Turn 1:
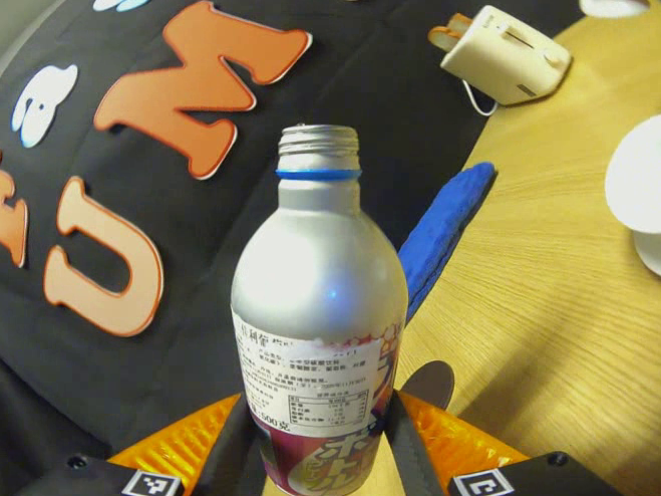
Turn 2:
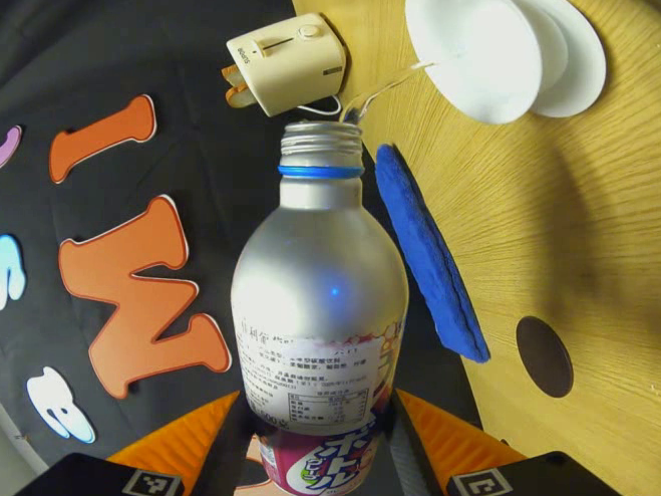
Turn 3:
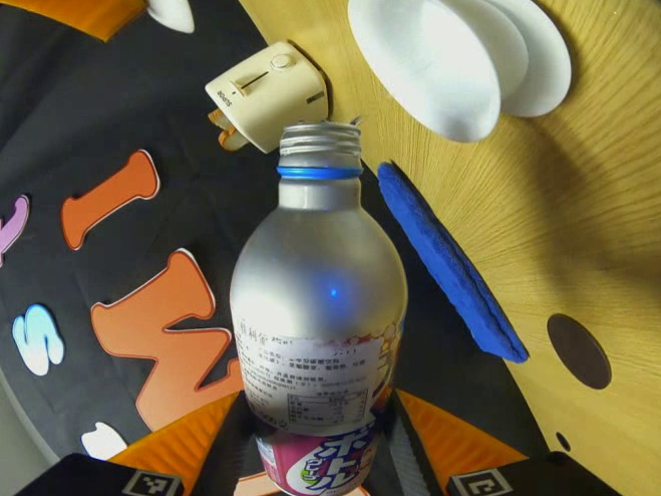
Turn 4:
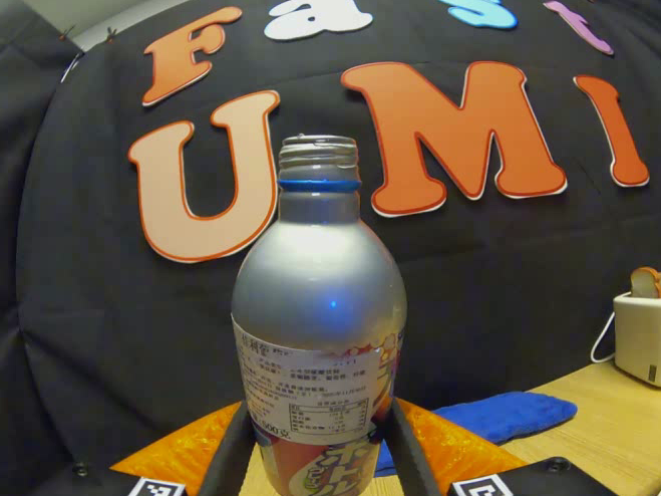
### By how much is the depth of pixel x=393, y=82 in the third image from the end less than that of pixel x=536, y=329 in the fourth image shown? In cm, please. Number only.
10.4

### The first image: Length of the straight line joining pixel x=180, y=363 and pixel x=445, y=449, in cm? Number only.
50.9

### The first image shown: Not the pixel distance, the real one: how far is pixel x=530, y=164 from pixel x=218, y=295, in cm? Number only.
46.3

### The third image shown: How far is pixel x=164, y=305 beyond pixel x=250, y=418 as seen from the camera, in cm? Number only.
35.5

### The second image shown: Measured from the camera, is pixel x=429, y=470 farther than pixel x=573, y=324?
No

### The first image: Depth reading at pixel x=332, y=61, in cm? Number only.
42.6

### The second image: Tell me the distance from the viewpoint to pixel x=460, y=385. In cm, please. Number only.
45.6

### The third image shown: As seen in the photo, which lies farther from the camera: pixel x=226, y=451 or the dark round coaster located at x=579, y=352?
dark round coaster located at x=579, y=352

